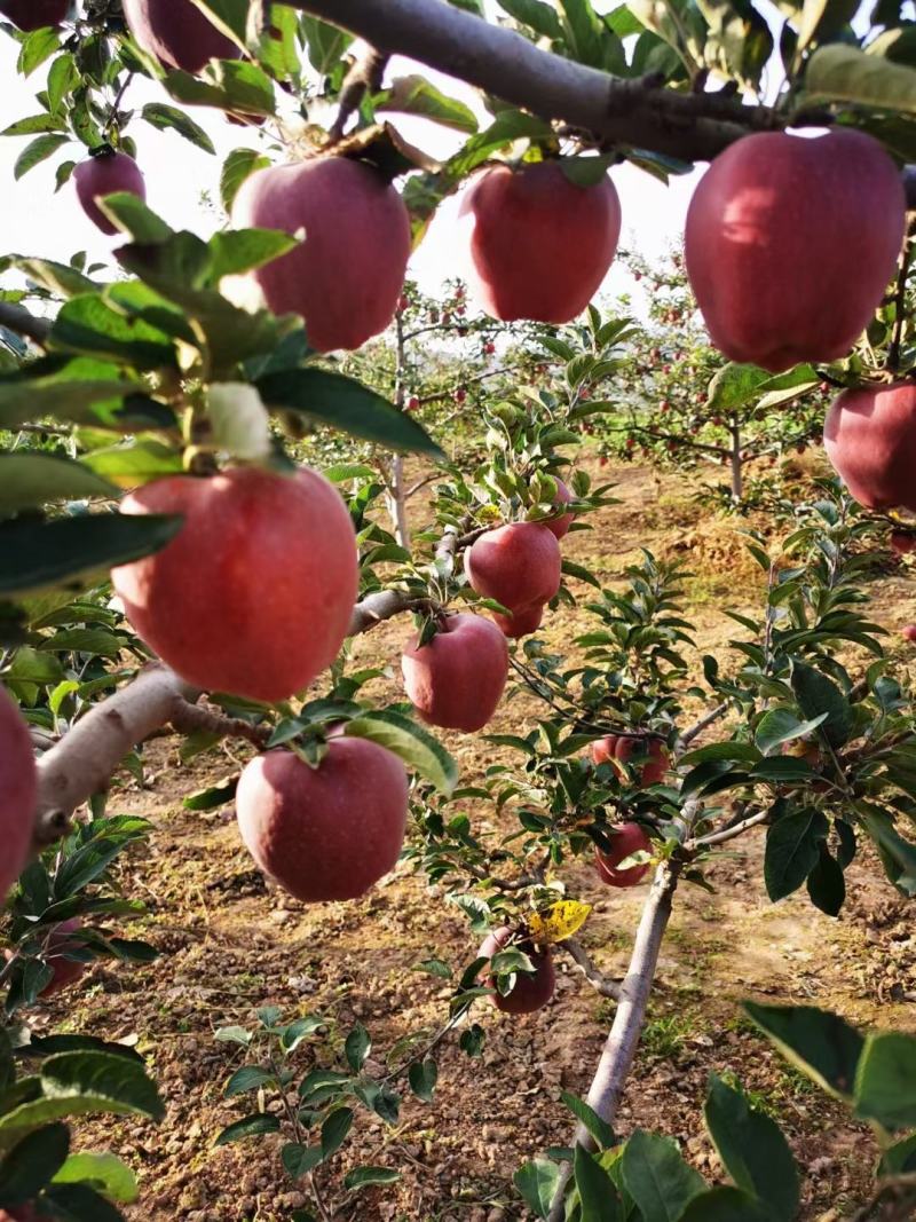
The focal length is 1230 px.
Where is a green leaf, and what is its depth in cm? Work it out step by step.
Position in the image: (346, 408)
Edge pixels: (266, 377), (441, 452)
Span in pixels = √((441 - 266)² + (452 - 377)²) = 190 px
Real span ≈ 6.5 cm
Depth = focal length · real span / span in pixels = 1230 · 6.5 / 190 = 42.1 cm
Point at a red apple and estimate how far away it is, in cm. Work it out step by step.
Position in the image: (245, 580)
Edge pixels: (143, 638), (348, 521)
Span in pixels = √((348 - 143)² + (638 - 521)²) = 236 px
Real span ≈ 8.4 cm
Depth = focal length · real span / span in pixels = 1230 · 8.4 / 236 = 43.8 cm
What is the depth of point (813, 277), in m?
0.503
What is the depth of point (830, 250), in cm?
49.9
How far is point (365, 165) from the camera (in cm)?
52.9
